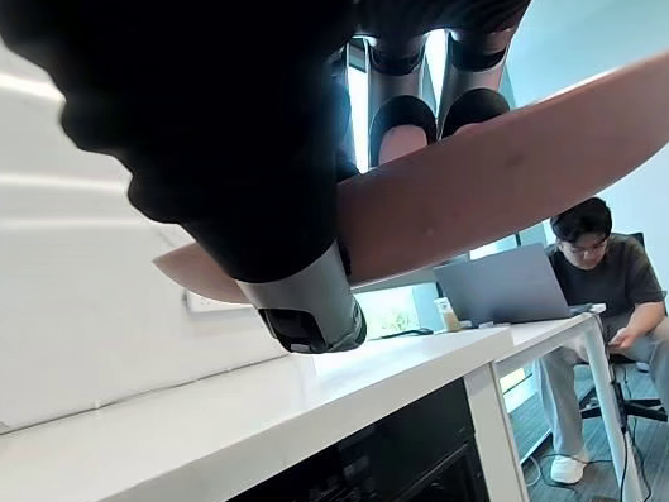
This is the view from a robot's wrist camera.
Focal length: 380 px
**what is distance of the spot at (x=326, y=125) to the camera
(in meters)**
about 0.050 m

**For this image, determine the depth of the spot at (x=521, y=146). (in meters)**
about 0.065 m

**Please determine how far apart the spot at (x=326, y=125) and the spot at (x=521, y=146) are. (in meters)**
about 0.035 m

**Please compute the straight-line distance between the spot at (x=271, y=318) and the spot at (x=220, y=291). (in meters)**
about 0.016 m

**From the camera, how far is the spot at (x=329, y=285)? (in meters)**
about 0.068 m

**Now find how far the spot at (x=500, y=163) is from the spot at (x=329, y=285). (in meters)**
about 0.035 m

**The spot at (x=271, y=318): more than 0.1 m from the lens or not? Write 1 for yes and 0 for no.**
0

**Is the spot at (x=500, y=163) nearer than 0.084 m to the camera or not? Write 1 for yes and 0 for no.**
1

